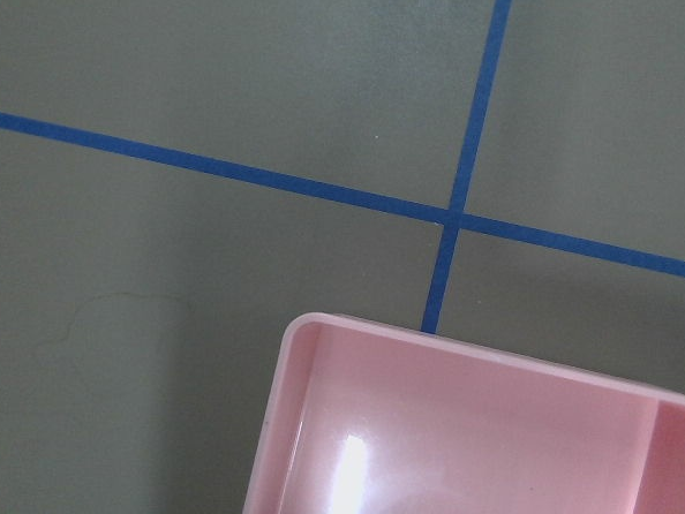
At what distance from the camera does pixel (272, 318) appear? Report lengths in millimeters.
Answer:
Approximately 346 mm
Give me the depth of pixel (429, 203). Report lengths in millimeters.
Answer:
Approximately 343 mm
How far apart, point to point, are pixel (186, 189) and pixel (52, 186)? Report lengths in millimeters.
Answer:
Approximately 89 mm
